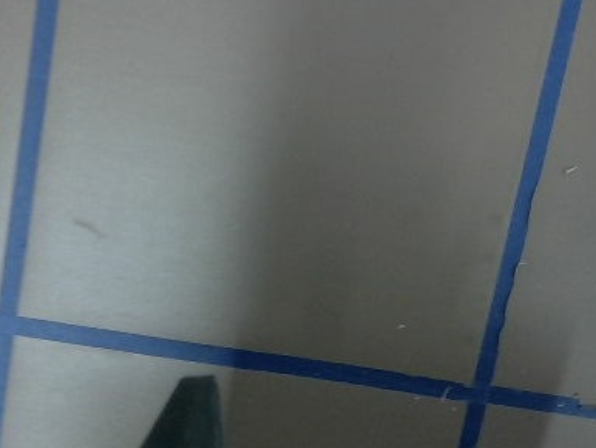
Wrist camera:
[INFO] farther item, the spot at x=281, y=193 vs the spot at x=179, y=402: the spot at x=281, y=193
[INFO] the spot at x=281, y=193 ↔ the spot at x=295, y=178 distance: 1.0 cm
[INFO] estimated 3D distance, the spot at x=539, y=374 to the spot at x=150, y=397: 20.0 cm
[INFO] the spot at x=150, y=397 distance from lens: 37.8 cm
[INFO] the spot at x=295, y=178 distance from lens: 35.5 cm
[INFO] 3D dist the spot at x=179, y=402 to the spot at x=257, y=332: 23.6 cm
[INFO] the spot at x=257, y=332 camera depth: 37.0 cm
[INFO] depth reading for the spot at x=539, y=374: 36.8 cm
